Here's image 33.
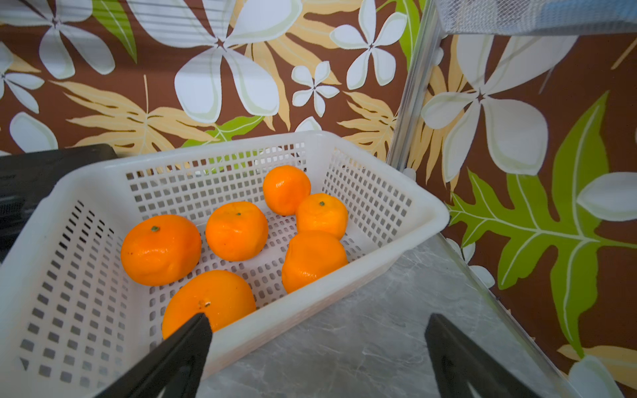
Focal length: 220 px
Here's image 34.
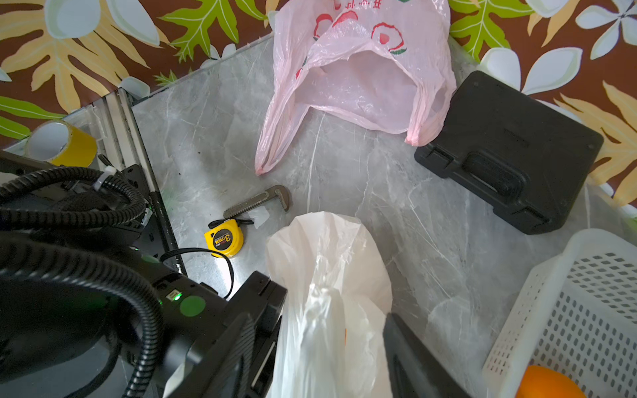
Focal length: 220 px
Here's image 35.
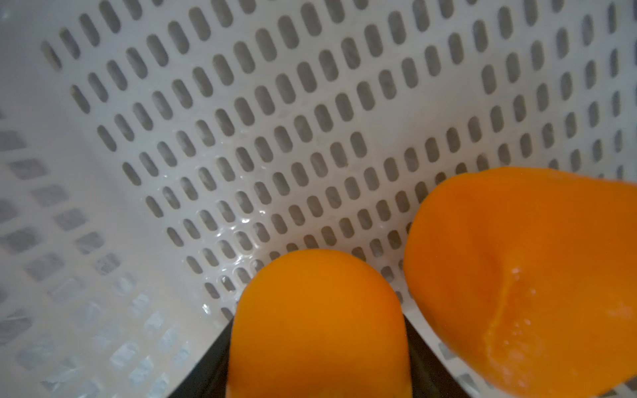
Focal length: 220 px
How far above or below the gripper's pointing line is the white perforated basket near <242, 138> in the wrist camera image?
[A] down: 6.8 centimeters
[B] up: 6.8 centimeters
B

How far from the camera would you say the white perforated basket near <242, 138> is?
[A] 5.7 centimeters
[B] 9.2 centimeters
B

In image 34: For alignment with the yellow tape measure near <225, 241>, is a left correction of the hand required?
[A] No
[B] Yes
B

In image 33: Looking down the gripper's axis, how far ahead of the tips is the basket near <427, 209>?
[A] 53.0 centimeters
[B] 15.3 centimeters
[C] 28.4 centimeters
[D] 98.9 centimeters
B

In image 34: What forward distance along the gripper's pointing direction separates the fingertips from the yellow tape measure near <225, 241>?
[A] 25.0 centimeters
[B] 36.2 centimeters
A

